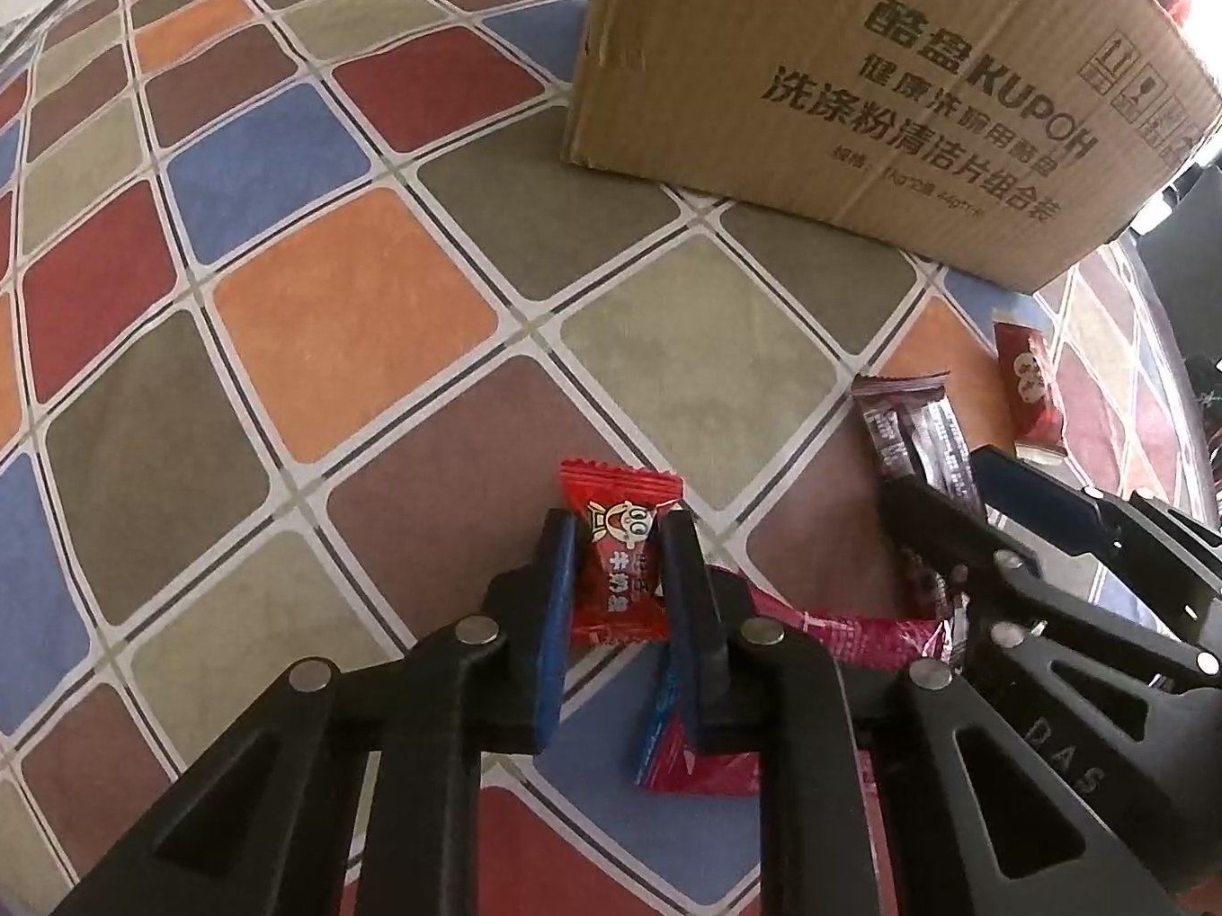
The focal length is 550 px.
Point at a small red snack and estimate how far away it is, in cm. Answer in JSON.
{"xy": [616, 503], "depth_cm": 12.1}
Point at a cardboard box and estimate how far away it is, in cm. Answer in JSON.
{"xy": [846, 21], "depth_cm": 11.3}
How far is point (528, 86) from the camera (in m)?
0.20
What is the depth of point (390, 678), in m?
0.07
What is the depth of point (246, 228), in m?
0.14
